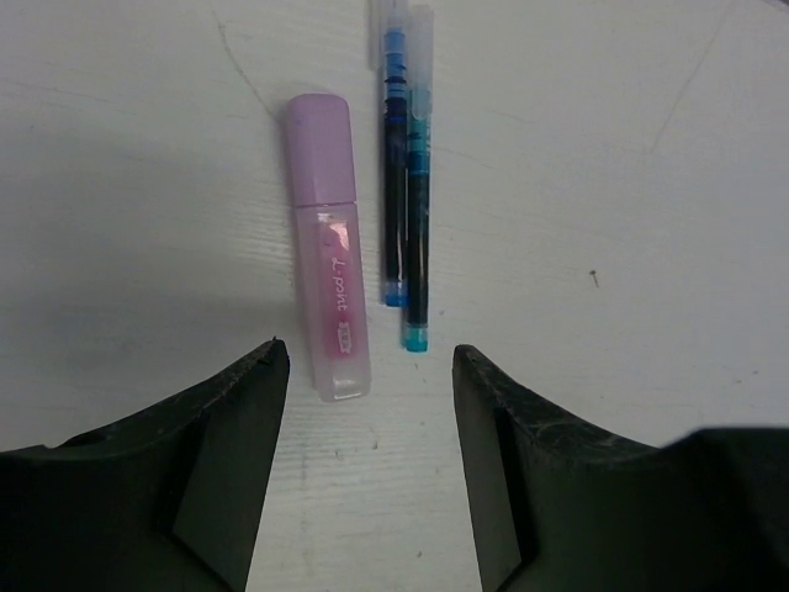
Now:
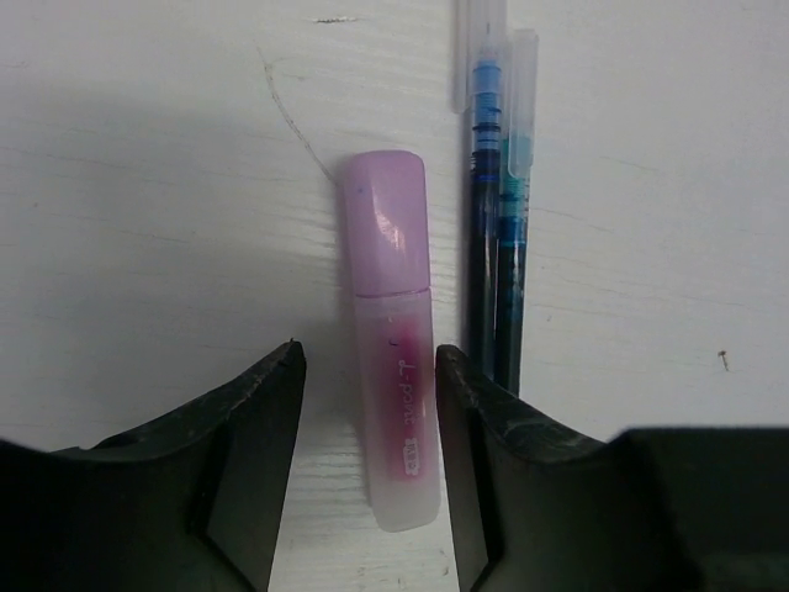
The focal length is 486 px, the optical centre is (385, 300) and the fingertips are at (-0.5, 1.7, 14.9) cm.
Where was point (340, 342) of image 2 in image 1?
[284, 249]
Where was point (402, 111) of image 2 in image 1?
[329, 65]
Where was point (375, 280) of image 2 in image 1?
[312, 194]
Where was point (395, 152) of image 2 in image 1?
[325, 95]
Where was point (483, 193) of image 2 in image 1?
[394, 131]
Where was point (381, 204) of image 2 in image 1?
[316, 134]
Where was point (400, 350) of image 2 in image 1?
[332, 250]
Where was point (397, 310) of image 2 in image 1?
[330, 217]
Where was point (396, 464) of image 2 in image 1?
[332, 345]
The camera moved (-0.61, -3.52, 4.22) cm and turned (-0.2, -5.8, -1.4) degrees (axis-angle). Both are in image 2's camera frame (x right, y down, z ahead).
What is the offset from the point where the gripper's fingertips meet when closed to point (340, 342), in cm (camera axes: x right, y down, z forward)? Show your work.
Same point in image 1: (284, 249)
Lens distortion: small
With the camera's turn undone = (284, 249) rotated by (0.2, 5.8, 1.4) degrees = (336, 246)
Disparity in y = 246 - 342 = -96 px
Pixels from centre = 246 - 300 = -54 px
Depth = (focal length × move down - pixels from centre × move ahead) / disparity = (486 × (-3.52) - (-54) × 4.22) / (-96) = (-1710.72 - (-227.88)) / (-96) = -1482.84 / (-96) = 15.4 cm
Right of the camera = (x - centre x) × depth / focal length = (340 - 385) × 15.4 / 486 = -1.4 cm
Down from the camera = (y - centre y) × depth / focal length = (342 - 300) × 15.4 / 486 = 1.3 cm
From the fingertips = (right, down, depth) - fingertips = (-1.4, 1.3, 15.4) - (-0.5, 1.7, 14.9) = (-0.9, -0.4, 0.5) cm
Would closing now pinch that exact spot? maybe
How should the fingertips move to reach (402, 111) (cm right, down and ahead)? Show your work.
Same point in image 1: (329, 65)
Lens distortion: small
With the camera's turn undone = (329, 65) rotated by (0.2, 5.8, 1.4) degrees = (384, 64)
Disparity in y = 64 - 111 = -47 px
Pixels from centre = 64 - 300 = -236 px
Depth = (focal length × move down - pixels from centre × move ahead) / disparity = (486 × (-3.52) - (-236) × 4.22) / (-47) = (-1710.72 - (-995.92)) / (-47) = -714.8 / (-47) = 15.2 cm
Right of the camera = (x - centre x) × depth / focal length = (402 - 385) × 15.2 / 486 = 0.5 cm
Down from the camera = (y - centre y) × depth / focal length = (111 - 300) × 15.2 / 486 = -5.9 cm
From the fingertips = (right, down, depth) - fingertips = (0.5, -5.9, 15.2) - (-0.5, 1.7, 14.9) = (1.0, -7.6, 0.3) cm
Would closing now pinch that exact spot? no
